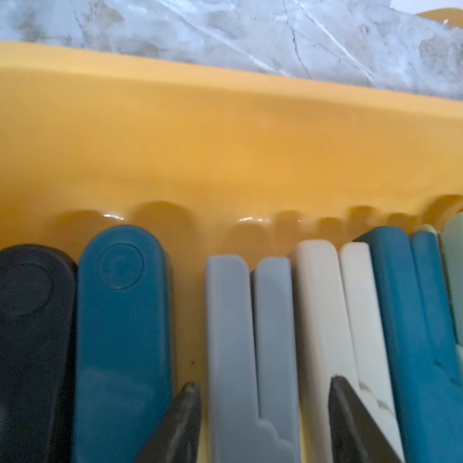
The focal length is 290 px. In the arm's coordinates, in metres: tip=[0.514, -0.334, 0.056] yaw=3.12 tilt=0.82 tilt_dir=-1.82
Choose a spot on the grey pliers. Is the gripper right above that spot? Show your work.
Grey pliers: pixel (231, 333)
Where the gripper would land: (259, 396)
Offset right in the picture ≈ -0.010 m
Offset up in the picture ≈ 0.018 m
Picture right, in the arm's axes = (cos(yaw), sin(yaw)) = (cos(3.12), sin(3.12)) = (-1.000, 0.022)
Picture up, in the arm's axes = (-sin(yaw), cos(yaw)) = (-0.022, -1.000)
Move = offset right · picture right + offset up · picture up = -0.010 · (-1.000, 0.022) + 0.018 · (-0.022, -1.000) = (0.010, -0.018) m
Goal = tip + move = (0.514, -0.334) + (0.010, -0.018) = (0.524, -0.352) m
Distance to move = √(0.010² + (-0.018)²) = 0.021 m
Lined up (within 0.02 m)? 0.021 ≥ 0.02, so no
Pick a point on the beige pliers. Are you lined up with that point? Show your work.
Beige pliers: pixel (338, 303)
Where the gripper would land: (259, 396)
Offset right in the picture ≈ 0.031 m
Offset up in the picture ≈ 0.029 m
Picture right, in the arm's axes = (cos(yaw), sin(yaw)) = (cos(3.12), sin(3.12)) = (-1.000, 0.022)
Picture up, in the arm's axes = (-sin(yaw), cos(yaw)) = (-0.022, -1.000)
Move = offset right · picture right + offset up · picture up = 0.031 · (-1.000, 0.022) + 0.029 · (-0.022, -1.000) = (-0.032, -0.028) m
Goal = tip + move = (0.514, -0.334) + (-0.032, -0.028) = (0.482, -0.362) m
Distance to move = √((-0.032)² + (-0.028)²) = 0.043 m
Lined up (within 0.02 m)? 0.043 ≥ 0.02, so no
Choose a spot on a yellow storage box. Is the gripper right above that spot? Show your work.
Yellow storage box: pixel (164, 141)
Where the gripper would land: (259, 396)
Offset right in the picture ≈ -0.036 m
Offset up in the picture ≈ 0.074 m
Picture right, in the arm's axes = (cos(yaw), sin(yaw)) = (cos(3.12), sin(3.12)) = (-1.000, 0.022)
Picture up, in the arm's axes = (-sin(yaw), cos(yaw)) = (-0.022, -1.000)
Move = offset right · picture right + offset up · picture up = -0.036 · (-1.000, 0.022) + 0.074 · (-0.022, -1.000) = (0.034, -0.075) m
Goal = tip + move = (0.514, -0.334) + (0.034, -0.075) = (0.548, -0.409) m
Distance to move = √(0.034² + (-0.075)²) = 0.082 m
Lined up (within 0.02 m)? 0.082 ≥ 0.02, so no
